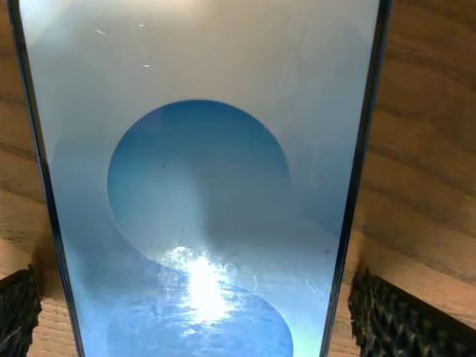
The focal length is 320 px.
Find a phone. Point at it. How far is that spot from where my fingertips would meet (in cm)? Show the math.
Where the fingertips would meet: pixel (195, 293), depth ≈ 9.5 cm
Phone: pixel (199, 97), depth ≈ 7.1 cm
Forward = object depth - fingertip depth = 7.1 - 9.5 = -2.4 cm
Right of the fingertips ≈ 0.1 cm
Down from the fingertips ≈ -5.2 cm
Total distance = √(forward² + right² + down²) = √((-2.4)² + 0.1² + (-5.2)²) = 5.7 cm
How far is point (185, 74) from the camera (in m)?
0.069
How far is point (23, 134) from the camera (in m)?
0.080
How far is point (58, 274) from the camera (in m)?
0.095
